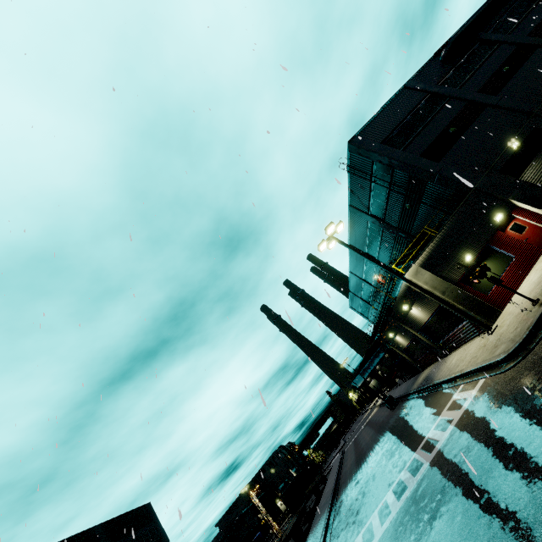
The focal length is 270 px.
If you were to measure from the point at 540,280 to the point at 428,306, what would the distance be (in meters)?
6.19

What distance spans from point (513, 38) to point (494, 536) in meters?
35.3

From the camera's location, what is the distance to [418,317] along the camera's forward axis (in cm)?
1977

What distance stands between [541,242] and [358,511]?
18.0 metres

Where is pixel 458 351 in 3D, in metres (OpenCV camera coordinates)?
(12.08, 5.21, 17.45)

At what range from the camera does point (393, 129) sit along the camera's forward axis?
2233 cm

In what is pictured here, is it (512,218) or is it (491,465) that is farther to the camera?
(512,218)

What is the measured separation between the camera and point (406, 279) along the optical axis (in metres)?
15.4

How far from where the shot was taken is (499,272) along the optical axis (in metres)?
15.4

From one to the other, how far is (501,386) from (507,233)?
11.6 m

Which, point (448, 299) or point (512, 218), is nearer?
point (448, 299)

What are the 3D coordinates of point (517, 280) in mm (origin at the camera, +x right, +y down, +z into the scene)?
(13504, 535, 14875)

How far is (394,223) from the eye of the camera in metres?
26.8

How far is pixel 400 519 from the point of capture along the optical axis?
29.2 ft

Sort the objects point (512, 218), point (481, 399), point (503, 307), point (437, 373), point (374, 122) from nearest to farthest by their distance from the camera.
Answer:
point (481, 399) → point (503, 307) → point (512, 218) → point (437, 373) → point (374, 122)

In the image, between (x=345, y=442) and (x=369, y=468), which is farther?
(x=345, y=442)

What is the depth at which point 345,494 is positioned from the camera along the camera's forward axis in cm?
2067

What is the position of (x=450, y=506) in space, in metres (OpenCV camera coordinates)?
(4.51, 5.91, 6.79)

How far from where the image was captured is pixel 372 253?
113 feet

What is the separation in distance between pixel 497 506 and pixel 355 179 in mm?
24797

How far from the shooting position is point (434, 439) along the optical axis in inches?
443

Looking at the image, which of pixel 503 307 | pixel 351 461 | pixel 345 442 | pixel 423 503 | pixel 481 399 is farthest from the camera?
pixel 345 442

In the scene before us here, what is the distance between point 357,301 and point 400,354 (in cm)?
2289
